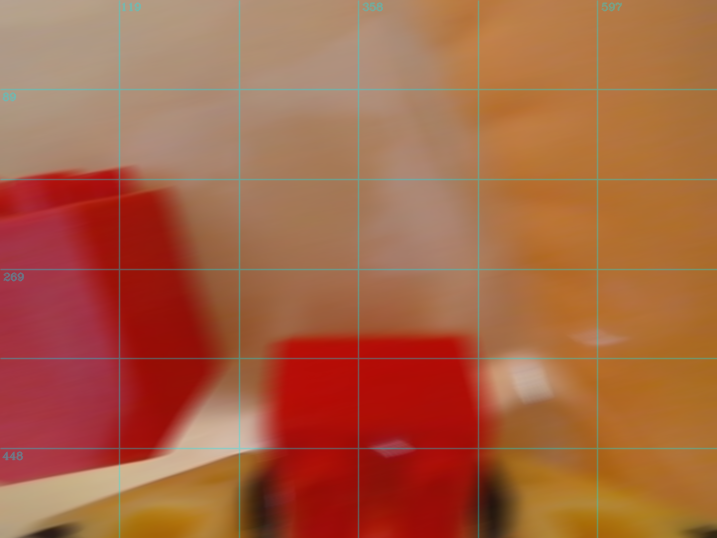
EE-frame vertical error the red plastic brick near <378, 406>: 2.1 cm up
